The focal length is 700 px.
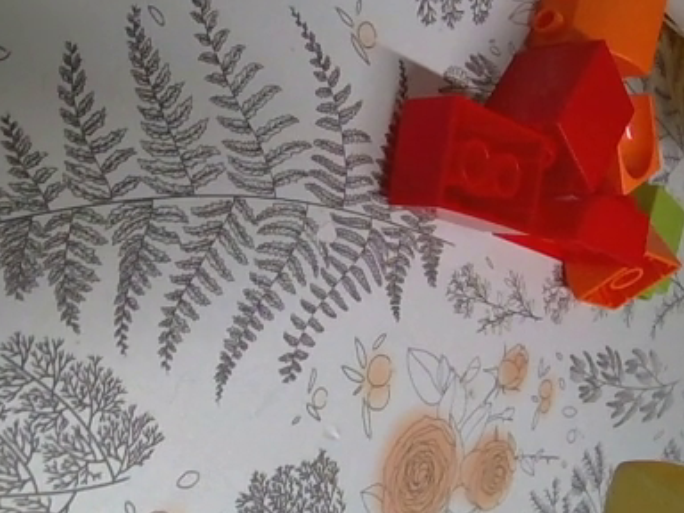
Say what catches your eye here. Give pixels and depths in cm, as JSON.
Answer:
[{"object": "red brick", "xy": [488, 162], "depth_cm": 20.8}]

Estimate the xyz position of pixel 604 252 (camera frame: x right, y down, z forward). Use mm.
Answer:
(87, -2, 244)

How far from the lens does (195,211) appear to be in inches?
6.51

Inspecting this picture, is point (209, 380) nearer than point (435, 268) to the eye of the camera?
Yes

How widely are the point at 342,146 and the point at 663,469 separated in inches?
5.01

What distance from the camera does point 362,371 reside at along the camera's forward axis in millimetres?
211

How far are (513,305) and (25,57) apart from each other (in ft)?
0.624

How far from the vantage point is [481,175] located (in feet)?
0.674

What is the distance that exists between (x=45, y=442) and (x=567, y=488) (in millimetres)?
230

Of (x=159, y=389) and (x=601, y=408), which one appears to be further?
(x=601, y=408)

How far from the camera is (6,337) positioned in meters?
0.137

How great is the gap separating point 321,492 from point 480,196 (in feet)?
0.319

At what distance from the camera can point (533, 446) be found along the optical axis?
282 millimetres

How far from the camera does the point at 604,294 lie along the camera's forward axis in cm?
29.6

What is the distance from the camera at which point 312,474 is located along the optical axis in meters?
0.201

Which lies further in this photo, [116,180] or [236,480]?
[236,480]

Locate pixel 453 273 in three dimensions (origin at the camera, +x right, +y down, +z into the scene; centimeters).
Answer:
(3.6, 0.6, 23.7)

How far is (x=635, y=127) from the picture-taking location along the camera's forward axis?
0.911 feet
